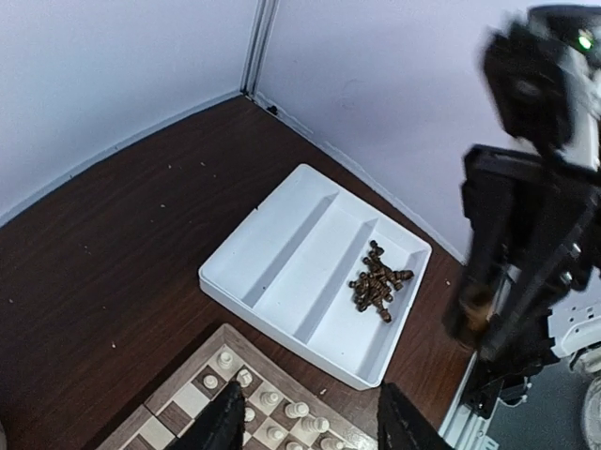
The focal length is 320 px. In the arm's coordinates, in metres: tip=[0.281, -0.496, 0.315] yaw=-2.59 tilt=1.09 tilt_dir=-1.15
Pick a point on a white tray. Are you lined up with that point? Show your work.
White tray: pixel (283, 271)
Spot straight below the gripper: (245, 425)
Error right in the image ≈ 0.033 m
Error up in the image ≈ 0.216 m
Image right, in the arm's axes = (cos(yaw), sin(yaw)) = (cos(-2.59), sin(-2.59)) = (-0.852, -0.524)
Image up, in the arm's axes = (-sin(yaw), cos(yaw)) = (0.524, -0.852)
Move = error right · image right + error up · image up = 0.033 · (-0.852, -0.524) + 0.216 · (0.524, -0.852) = (0.085, -0.201) m
New position = tip + move = (0.281, -0.496) + (0.085, -0.201) = (0.366, -0.697) m
Distance to move = √(0.085² + (-0.201)²) = 0.218 m
Lined up (within 0.02 m)? 0.218 ≥ 0.02, so no
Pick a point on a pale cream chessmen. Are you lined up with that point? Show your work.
Pale cream chessmen: pixel (295, 410)
Spot straight below the gripper: (245, 425)
Error right in the image ≈ 0.053 m
Error up in the image ≈ 0.021 m
Image right, in the arm's axes = (cos(yaw), sin(yaw)) = (cos(-2.59), sin(-2.59)) = (-0.852, -0.524)
Image up, in the arm's axes = (-sin(yaw), cos(yaw)) = (0.524, -0.852)
Move = error right · image right + error up · image up = 0.053 · (-0.852, -0.524) + 0.021 · (0.524, -0.852) = (-0.034, -0.046) m
New position = tip + move = (0.281, -0.496) + (-0.034, -0.046) = (0.247, -0.542) m
Distance to move = √((-0.034)² + (-0.046)²) = 0.057 m
Lined up (within 0.02 m)? 0.057 ≥ 0.02, so no
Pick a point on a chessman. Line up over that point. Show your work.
Chessman: pixel (372, 290)
Spot straight below the gripper: (245, 425)
Error right in the image ≈ 0.169 m
Error up in the image ≈ 0.202 m
Image right, in the arm's axes = (cos(yaw), sin(yaw)) = (cos(-2.59), sin(-2.59)) = (-0.852, -0.524)
Image up, in the arm's axes = (-sin(yaw), cos(yaw)) = (0.524, -0.852)
Move = error right · image right + error up · image up = 0.169 · (-0.852, -0.524) + 0.202 · (0.524, -0.852) = (-0.038, -0.261) m
New position = tip + move = (0.281, -0.496) + (-0.038, -0.261) = (0.243, -0.757) m
Distance to move = √((-0.038)² + (-0.261)²) = 0.264 m
Already lined up (within 0.02 m)? 0.264 ≥ 0.02, so no
